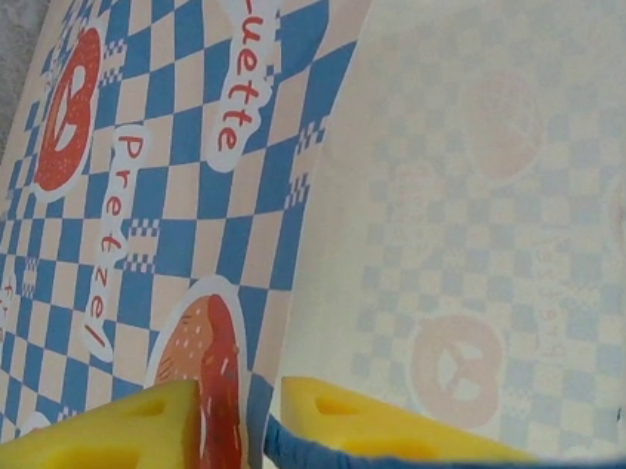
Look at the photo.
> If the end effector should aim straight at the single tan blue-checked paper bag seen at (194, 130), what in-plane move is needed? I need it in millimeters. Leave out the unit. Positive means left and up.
9, 31
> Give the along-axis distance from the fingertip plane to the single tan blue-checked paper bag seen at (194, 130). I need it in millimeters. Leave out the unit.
44
